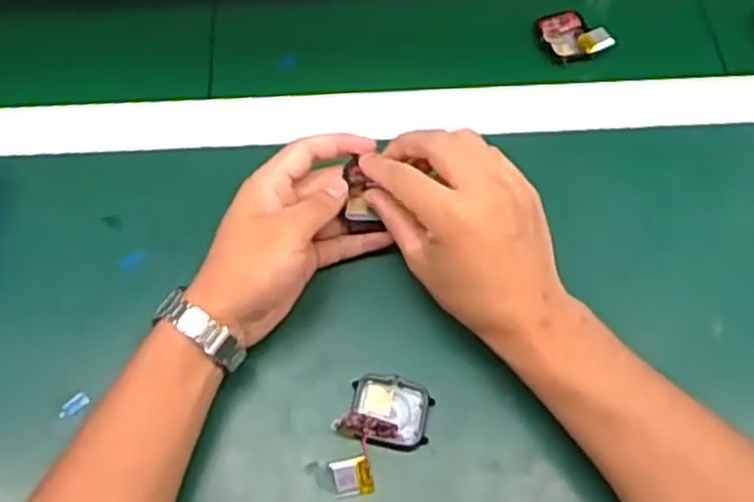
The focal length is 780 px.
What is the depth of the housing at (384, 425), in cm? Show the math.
Edges: (369, 374), (369, 495)
Physical span ~ 7.0 cm
Span in the image = 495 - 374 = 121 px
Depth = focal length * physical span / span in the image = 780 * 7.0 / 121 = 45.1 cm
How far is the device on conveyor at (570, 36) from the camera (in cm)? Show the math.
Edges: (537, 37), (614, 37)
Physical span ~ 5.9 cm
Span in the image = 614 - 537 = 77 px
Depth = focal length * physical span / span in the image = 780 * 5.9 / 77 = 59.8 cm
